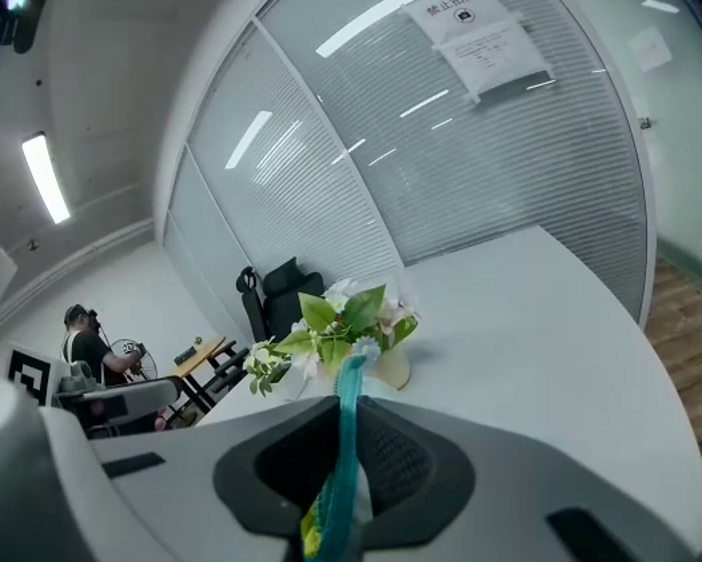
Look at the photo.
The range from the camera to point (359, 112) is 713 mm.
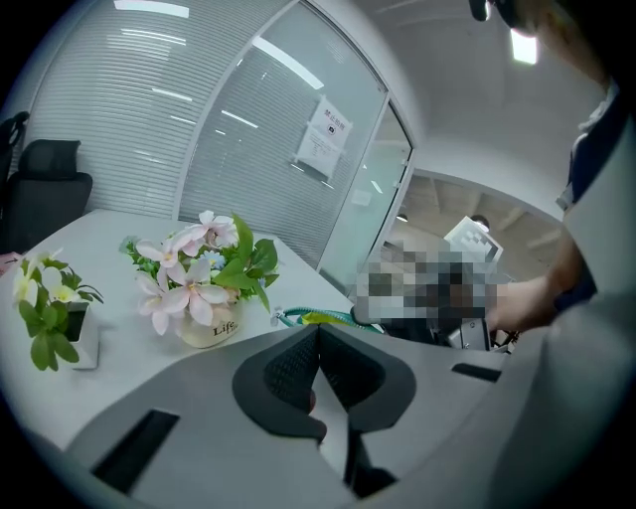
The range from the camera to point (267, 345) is 70 mm.
